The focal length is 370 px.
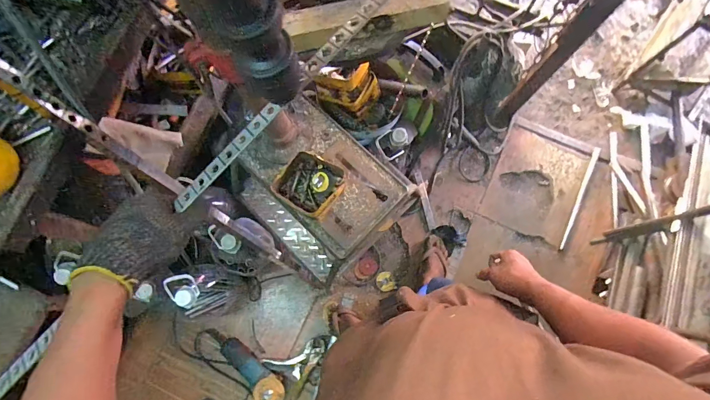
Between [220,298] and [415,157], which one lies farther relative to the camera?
[415,157]

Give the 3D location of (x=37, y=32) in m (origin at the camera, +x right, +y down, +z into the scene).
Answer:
(-0.509, -0.268, 0.596)

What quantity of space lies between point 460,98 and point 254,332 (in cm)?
97.3

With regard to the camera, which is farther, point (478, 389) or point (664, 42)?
point (664, 42)

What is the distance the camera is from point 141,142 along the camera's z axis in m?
0.830

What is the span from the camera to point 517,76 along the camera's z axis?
3.877ft

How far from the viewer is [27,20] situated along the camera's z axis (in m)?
0.584

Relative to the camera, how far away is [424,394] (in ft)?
0.802

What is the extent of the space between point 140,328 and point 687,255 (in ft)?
4.801

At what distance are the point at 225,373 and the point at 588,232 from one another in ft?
4.292

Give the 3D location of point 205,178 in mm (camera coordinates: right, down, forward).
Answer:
(-163, -23, 406)

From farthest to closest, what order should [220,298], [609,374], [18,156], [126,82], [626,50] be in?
1. [626,50]
2. [220,298]
3. [126,82]
4. [18,156]
5. [609,374]

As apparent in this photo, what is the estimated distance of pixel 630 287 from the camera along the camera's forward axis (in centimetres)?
103.8

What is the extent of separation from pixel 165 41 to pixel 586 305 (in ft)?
3.137

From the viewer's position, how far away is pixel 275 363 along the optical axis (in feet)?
3.972

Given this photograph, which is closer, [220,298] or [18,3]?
[18,3]

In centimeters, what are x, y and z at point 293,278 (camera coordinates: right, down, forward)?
(-21.2, 27.1, 128.3)

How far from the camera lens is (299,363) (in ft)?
3.981

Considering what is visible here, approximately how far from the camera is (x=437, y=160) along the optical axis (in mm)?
1365

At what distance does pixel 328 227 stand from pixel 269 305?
56.1 centimetres

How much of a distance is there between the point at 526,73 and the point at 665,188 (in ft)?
2.180

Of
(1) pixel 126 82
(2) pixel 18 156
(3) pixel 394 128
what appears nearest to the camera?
(2) pixel 18 156

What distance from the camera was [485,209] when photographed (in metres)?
1.346
